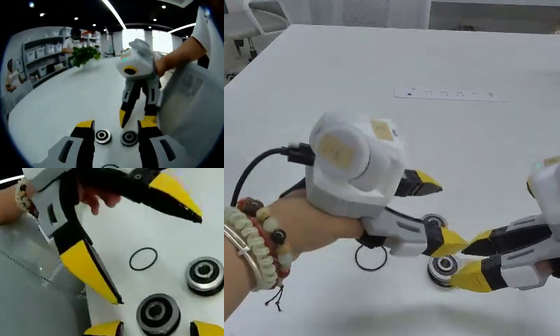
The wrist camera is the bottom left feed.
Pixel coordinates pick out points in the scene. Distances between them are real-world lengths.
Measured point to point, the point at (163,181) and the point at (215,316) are 129 millimeters apart.
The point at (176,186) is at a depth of 98 millimeters.
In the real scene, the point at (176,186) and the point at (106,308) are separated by 160 millimeters, point to point.
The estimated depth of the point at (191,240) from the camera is 188 millimeters.
